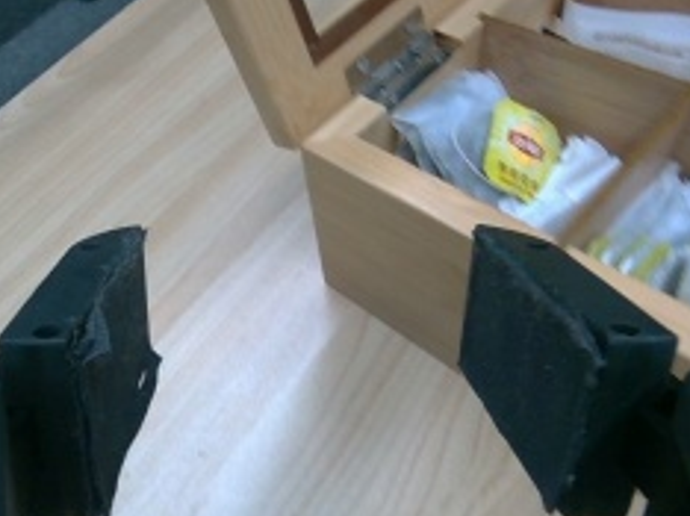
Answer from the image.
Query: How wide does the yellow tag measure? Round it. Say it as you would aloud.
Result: two centimetres
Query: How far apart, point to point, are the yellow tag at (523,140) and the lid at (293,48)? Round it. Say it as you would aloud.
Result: eight centimetres
